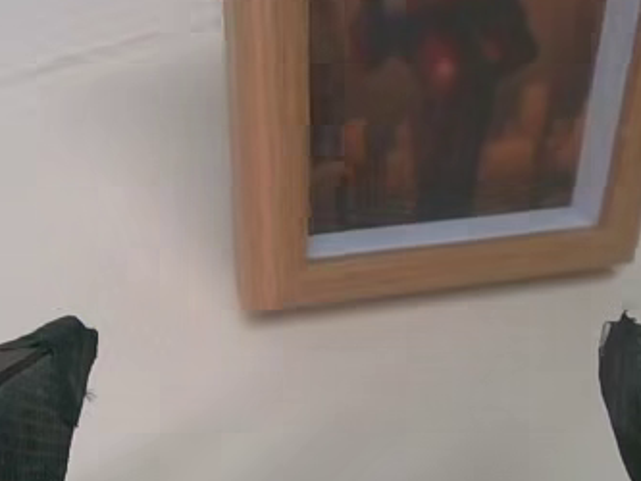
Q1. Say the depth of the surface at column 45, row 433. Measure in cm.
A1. 8.4

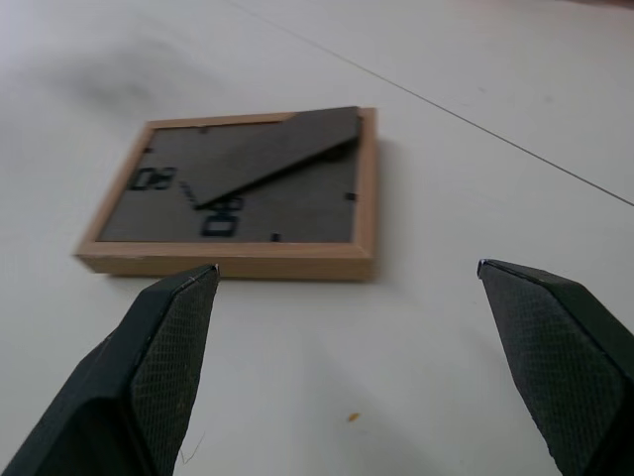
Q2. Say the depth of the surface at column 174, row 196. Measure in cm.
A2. 22.9

